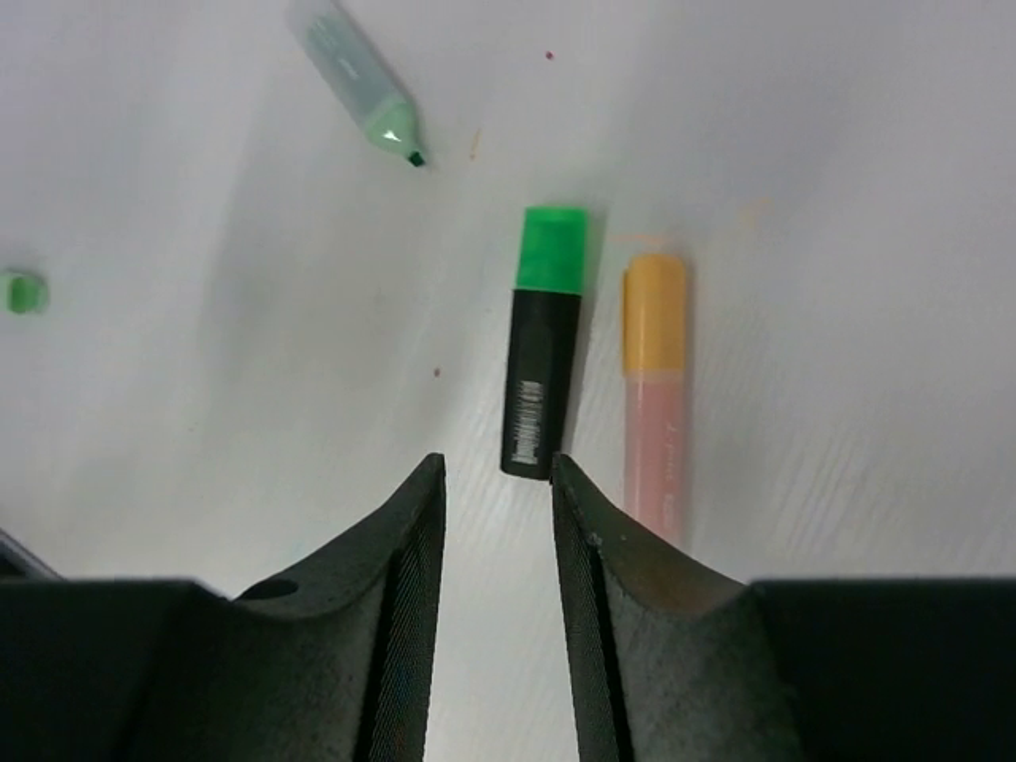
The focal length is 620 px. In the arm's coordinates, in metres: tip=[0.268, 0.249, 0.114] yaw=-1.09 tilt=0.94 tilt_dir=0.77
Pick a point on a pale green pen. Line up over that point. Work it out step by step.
Pale green pen: pixel (351, 67)
Spot straight below the gripper: (595, 440)
Error right in the image ≈ -0.101 m
Error up in the image ≈ 0.161 m
Image right, in the arm's axes = (cos(yaw), sin(yaw)) = (cos(-1.09), sin(-1.09)) = (0.462, -0.887)
Image up, in the arm's axes = (-sin(yaw), cos(yaw)) = (0.887, 0.462)
Move = error right × image right + error up × image up = -0.101 × (0.462, -0.887) + 0.161 × (0.887, 0.462) = (0.096, 0.164) m
Goal = tip + move = (0.268, 0.249) + (0.096, 0.164) = (0.364, 0.413) m
Length of the move = √(0.096² + 0.164²) = 0.190 m
Lined up before moving (within 0.02 m)? 0.190 ≥ 0.02, so no
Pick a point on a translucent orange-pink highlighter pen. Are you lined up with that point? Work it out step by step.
Translucent orange-pink highlighter pen: pixel (654, 292)
Spot straight below the gripper: (595, 440)
Error right in the image ≈ 0.026 m
Error up in the image ≈ 0.053 m
Image right, in the arm's axes = (cos(yaw), sin(yaw)) = (cos(-1.09), sin(-1.09)) = (0.462, -0.887)
Image up, in the arm's axes = (-sin(yaw), cos(yaw)) = (0.887, 0.462)
Move = error right × image right + error up × image up = 0.026 × (0.462, -0.887) + 0.053 × (0.887, 0.462) = (0.059, 0.001) m
Goal = tip + move = (0.268, 0.249) + (0.059, 0.001) = (0.327, 0.250) m
Length of the move = √(0.059² + 0.001²) = 0.059 m
Lined up (within 0.02 m)? 0.059 ≥ 0.02, so no
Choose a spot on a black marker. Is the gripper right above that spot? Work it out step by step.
Black marker: pixel (551, 261)
Spot straight below the gripper: (595, 440)
Error right in the image ≈ -0.012 m
Error up in the image ≈ 0.068 m
Image right, in the arm's axes = (cos(yaw), sin(yaw)) = (cos(-1.09), sin(-1.09)) = (0.462, -0.887)
Image up, in the arm's axes = (-sin(yaw), cos(yaw)) = (0.887, 0.462)
Move = error right × image right + error up × image up = -0.012 × (0.462, -0.887) + 0.068 × (0.887, 0.462) = (0.055, 0.042) m
Goal = tip + move = (0.268, 0.249) + (0.055, 0.042) = (0.323, 0.291) m
Length of the move = √(0.055² + 0.042²) = 0.069 m
Lined up (within 0.02 m)? 0.069 ≥ 0.02, so no
